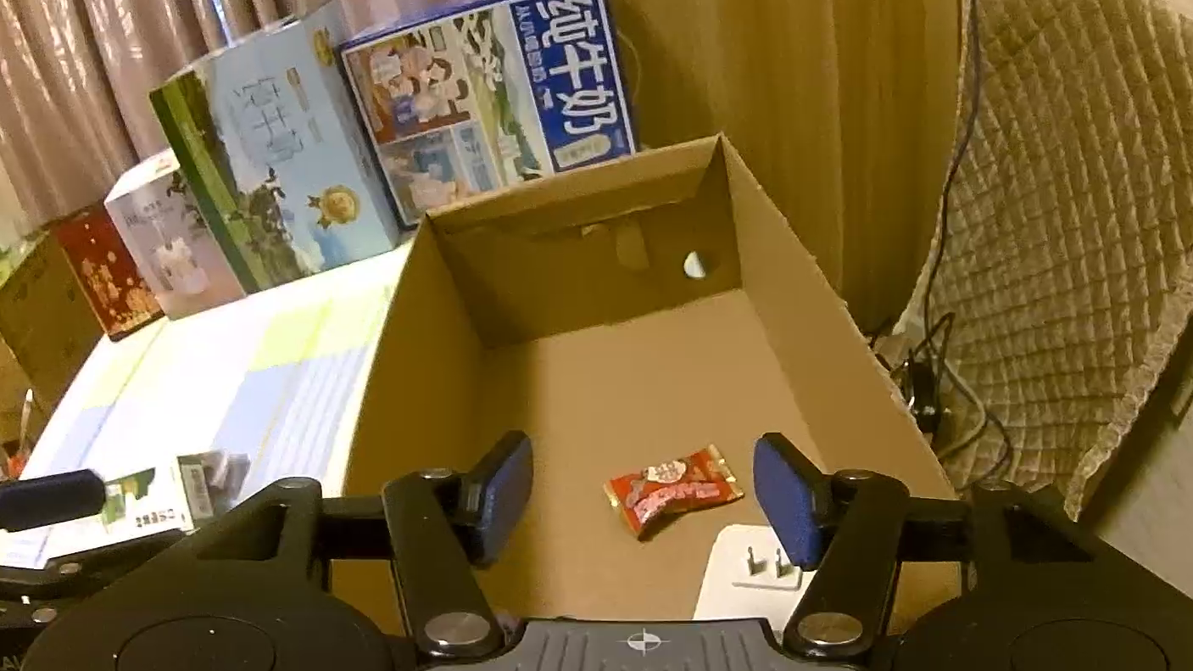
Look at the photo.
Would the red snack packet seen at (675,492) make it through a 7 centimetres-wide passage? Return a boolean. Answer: True
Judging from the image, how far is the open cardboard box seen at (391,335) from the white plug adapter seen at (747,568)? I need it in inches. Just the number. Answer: 8.4
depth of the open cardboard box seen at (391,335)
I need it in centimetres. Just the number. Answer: 31.8
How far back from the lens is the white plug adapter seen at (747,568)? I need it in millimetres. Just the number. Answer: 272
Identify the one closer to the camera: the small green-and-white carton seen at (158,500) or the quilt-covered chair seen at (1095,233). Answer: small green-and-white carton
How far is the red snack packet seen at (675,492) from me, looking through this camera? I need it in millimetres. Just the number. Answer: 339
